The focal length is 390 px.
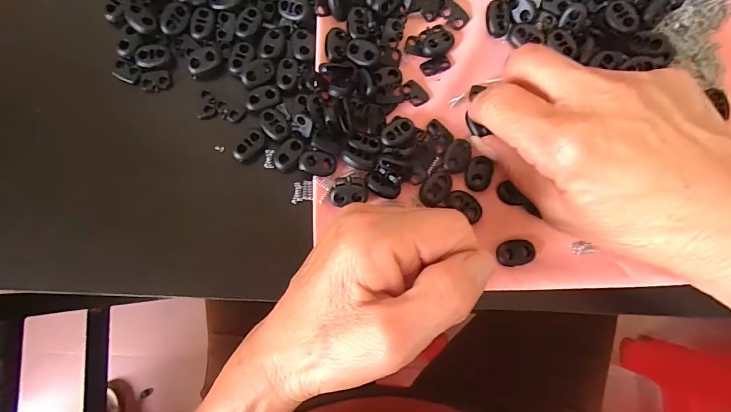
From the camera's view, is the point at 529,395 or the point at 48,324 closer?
the point at 529,395

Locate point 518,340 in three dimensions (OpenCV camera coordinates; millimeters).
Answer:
(177, 157, 462)

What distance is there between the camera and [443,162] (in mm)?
234

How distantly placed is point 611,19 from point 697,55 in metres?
0.065

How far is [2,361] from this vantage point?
1.350ft

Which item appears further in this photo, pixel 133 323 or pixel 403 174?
pixel 133 323

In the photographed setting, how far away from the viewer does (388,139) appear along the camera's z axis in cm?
23.0

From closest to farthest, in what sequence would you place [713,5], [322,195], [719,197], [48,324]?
[719,197]
[322,195]
[713,5]
[48,324]

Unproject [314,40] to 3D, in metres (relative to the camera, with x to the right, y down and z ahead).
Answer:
(-0.032, -0.102, 0.240)

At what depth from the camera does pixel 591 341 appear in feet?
1.464

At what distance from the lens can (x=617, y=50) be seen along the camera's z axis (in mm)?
244

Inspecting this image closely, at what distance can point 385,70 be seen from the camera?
0.239 m

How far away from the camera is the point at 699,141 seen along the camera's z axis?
0.536 ft

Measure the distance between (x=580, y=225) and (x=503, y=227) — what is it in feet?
0.177

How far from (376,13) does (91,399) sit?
2.305ft

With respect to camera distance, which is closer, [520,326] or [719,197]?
[719,197]

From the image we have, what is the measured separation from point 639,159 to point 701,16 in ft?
0.576

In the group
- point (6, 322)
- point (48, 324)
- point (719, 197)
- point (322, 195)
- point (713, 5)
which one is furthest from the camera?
point (48, 324)

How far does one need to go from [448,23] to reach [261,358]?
0.223m

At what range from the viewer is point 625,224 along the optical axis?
16.9 cm

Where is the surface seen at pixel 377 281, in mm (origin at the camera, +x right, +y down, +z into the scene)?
(4, 30, 152)

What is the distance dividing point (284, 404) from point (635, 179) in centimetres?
17.0

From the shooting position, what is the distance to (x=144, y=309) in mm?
886
